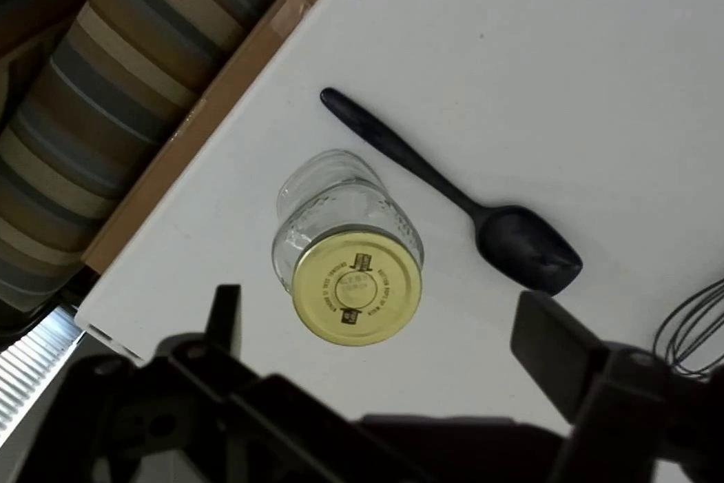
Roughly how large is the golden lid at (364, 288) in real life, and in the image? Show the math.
Real size ≈ 6.4 cm
Edge pixels: (291, 288), (421, 288)
Size in the image = 421 − 291 = 130 px
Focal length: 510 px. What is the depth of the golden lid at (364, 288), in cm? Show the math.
Distance = focal length × real size / size in the image = 510 × 6.4 / 130 = 25.1 cm
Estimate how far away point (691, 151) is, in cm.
39.7
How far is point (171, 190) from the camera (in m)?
0.426
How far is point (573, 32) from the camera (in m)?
0.370
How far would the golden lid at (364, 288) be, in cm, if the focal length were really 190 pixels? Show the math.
Distance = focal length × real size / size in the image = 190 × 6.4 / 130 = 9.4 cm
